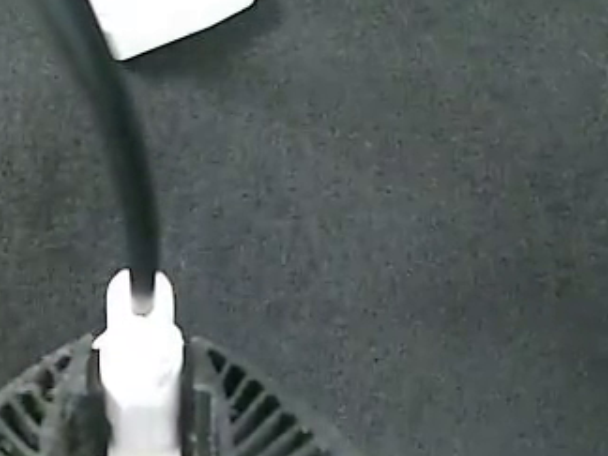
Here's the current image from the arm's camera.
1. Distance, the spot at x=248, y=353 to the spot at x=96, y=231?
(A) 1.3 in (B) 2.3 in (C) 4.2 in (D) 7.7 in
(B)
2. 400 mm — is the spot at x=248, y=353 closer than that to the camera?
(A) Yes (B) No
(A)
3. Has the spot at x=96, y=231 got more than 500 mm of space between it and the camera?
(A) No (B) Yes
(A)
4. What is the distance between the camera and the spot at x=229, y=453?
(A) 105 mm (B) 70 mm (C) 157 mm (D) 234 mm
(A)
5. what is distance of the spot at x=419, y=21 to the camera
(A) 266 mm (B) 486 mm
(A)
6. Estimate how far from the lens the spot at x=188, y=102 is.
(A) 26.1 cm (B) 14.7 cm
(A)
